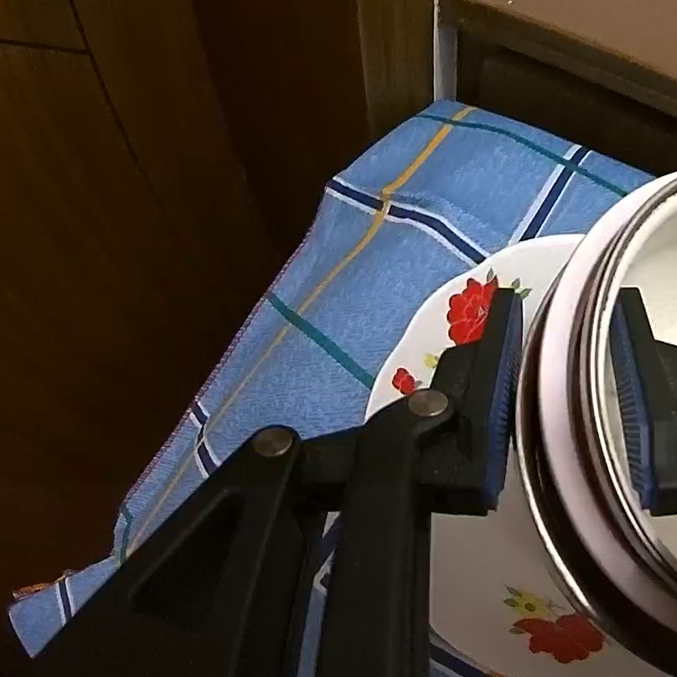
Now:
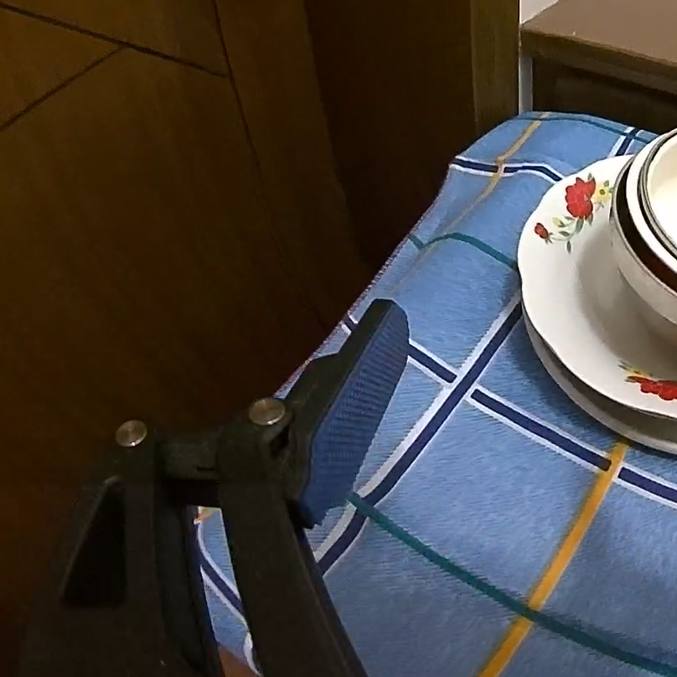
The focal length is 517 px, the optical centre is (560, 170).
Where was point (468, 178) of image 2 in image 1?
[347, 211]
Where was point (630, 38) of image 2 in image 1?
[587, 15]
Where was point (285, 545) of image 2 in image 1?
on the gripper
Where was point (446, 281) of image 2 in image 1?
[291, 404]
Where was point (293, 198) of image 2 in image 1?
[180, 181]
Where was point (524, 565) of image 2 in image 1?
out of view
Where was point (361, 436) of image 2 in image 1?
on the gripper
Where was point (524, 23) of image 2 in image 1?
out of view
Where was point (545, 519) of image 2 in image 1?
out of view
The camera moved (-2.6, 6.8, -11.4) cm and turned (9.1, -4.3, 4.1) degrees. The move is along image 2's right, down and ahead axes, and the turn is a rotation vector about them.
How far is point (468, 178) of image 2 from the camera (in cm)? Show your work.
Match in image 1: (347, 211)
Lens distortion: too large to triangulate
Depth ≈ 38.4 cm
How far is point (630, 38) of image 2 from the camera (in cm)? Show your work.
Match in image 1: (587, 15)
Lens distortion: small
Without the rotation = (587, 15) rotated by (-9.1, 4.3, -4.1) degrees = (617, 98)
Parallax in y = 98 - 38 = 60 px
Pixels from centre = 98 - 170 = -72 px
Depth = (focal length × move down - pixels from centre × move ahead) / parallax = (517 × 6.8 - (-72) × (-11.4)) / 60 = (3515.6 - 820.8) / 60 = 2694.8 / 60 = 44.9 cm
